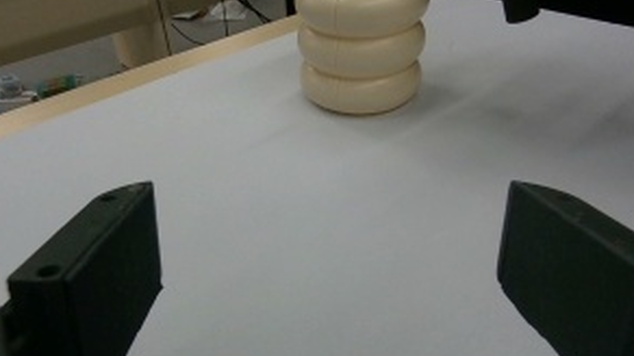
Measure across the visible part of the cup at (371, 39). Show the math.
Real size ≈ 9.8 cm
Edges: (298, 39), (424, 39)
Size in pixels = 424 − 298 = 126 px
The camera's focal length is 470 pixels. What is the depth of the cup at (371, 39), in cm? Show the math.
Distance from the camera = focal length × real size / size in pixels = 470 × 9.8 / 126 = 36.6 cm
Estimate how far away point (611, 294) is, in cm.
7.3
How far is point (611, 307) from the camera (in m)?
0.073
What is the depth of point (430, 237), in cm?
27.2
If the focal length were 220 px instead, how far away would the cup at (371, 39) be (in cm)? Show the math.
Distance from the camera = focal length × real size / size in pixels = 220 × 9.8 / 126 = 17.1 cm
